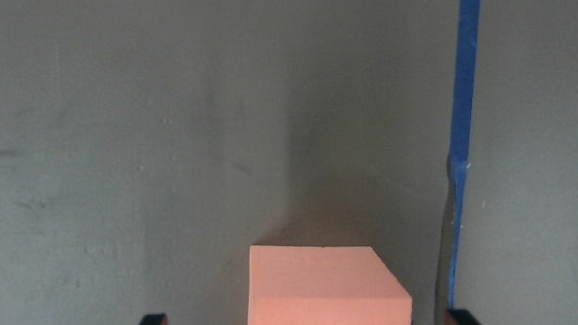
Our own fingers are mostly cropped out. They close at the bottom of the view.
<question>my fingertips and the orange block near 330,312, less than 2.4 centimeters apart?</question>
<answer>Yes</answer>
